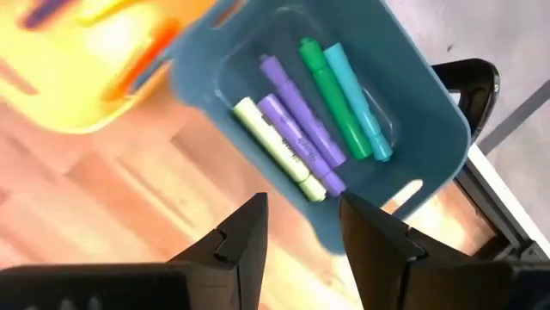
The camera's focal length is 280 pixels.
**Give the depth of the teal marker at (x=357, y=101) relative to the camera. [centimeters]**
25 cm.

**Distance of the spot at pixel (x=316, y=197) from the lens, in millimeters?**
263 mm.

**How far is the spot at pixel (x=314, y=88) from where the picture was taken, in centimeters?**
26 cm.

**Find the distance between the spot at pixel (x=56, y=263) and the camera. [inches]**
11 in.

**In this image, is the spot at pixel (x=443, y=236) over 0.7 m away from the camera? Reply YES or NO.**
NO.

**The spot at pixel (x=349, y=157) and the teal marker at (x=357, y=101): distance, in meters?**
0.06 m.

